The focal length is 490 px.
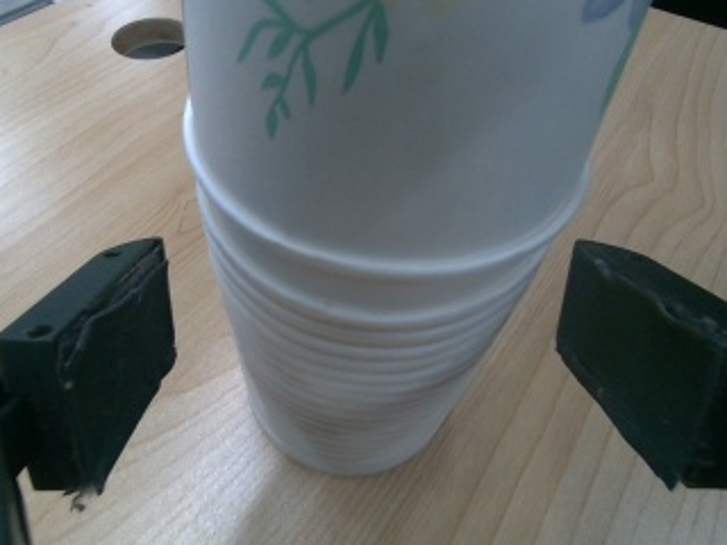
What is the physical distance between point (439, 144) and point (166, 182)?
19.7 cm

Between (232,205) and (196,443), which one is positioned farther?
(196,443)

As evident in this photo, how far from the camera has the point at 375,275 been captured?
7.3 cm

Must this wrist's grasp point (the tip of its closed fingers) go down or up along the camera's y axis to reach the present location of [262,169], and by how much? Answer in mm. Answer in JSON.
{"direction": "up", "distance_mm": 17}

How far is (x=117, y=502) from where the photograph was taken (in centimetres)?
14.7

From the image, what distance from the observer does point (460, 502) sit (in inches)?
6.16

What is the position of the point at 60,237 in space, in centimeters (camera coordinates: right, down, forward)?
(-13.0, -1.5, 20.3)

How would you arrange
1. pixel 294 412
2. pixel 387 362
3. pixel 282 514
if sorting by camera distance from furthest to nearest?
pixel 282 514, pixel 294 412, pixel 387 362

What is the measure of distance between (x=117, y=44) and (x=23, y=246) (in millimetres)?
164

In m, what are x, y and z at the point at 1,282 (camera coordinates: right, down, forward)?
(-0.145, 0.004, 0.188)

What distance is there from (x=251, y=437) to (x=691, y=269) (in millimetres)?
198

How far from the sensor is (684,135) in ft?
0.923

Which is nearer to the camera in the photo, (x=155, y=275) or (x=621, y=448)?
(x=155, y=275)

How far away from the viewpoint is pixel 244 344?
114 mm

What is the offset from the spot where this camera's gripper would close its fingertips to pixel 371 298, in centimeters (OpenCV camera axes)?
(-0.2, 0.2, -3.4)

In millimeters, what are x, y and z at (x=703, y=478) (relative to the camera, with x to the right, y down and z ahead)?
(51, 31, 77)

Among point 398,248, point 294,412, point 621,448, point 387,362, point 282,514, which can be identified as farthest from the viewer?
point 621,448

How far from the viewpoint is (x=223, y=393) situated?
17.0 centimetres

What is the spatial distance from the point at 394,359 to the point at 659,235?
0.195m

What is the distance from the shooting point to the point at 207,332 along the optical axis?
0.602 feet

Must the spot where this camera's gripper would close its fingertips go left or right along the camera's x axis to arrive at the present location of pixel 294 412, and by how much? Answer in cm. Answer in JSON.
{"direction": "left", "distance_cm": 2.1}

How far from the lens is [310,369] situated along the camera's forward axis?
0.321 ft

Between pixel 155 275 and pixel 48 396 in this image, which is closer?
pixel 48 396

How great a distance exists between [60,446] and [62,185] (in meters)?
0.192

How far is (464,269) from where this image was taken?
0.246 feet

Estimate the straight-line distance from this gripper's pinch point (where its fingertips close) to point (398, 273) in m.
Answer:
0.039

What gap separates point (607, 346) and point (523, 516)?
9.0cm
